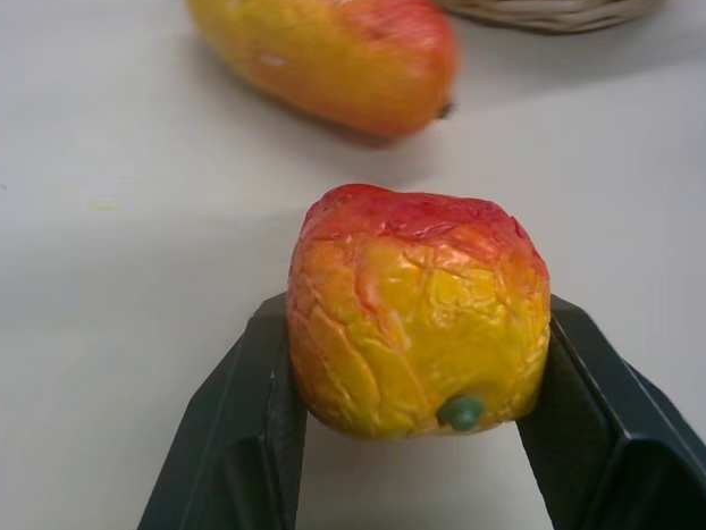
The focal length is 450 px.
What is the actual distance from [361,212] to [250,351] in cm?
2.9

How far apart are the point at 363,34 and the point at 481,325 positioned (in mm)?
96

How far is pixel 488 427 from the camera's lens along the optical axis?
0.07 meters

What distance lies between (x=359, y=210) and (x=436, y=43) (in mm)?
78

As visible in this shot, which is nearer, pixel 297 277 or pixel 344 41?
pixel 297 277

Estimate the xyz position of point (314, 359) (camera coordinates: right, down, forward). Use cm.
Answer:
(-0.6, 1.4, 6.7)

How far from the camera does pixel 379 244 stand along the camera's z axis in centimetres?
6.8

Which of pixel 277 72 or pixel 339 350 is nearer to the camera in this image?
pixel 339 350

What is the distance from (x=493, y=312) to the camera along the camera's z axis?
0.214 feet

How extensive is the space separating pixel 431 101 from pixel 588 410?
0.330 feet

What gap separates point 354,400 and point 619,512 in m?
0.04

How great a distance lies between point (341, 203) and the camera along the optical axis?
0.263 feet

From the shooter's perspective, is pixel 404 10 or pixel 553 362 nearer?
pixel 553 362

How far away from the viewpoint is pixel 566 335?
0.235ft

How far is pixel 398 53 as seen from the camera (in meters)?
0.13

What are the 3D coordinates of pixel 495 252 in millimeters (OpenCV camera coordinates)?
(22, -2, 70)

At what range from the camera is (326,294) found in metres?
0.07

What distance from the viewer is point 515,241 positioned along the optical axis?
0.244 ft

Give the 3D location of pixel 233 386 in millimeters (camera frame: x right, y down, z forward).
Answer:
(-17, 18, 64)

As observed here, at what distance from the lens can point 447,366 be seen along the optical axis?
0.211ft
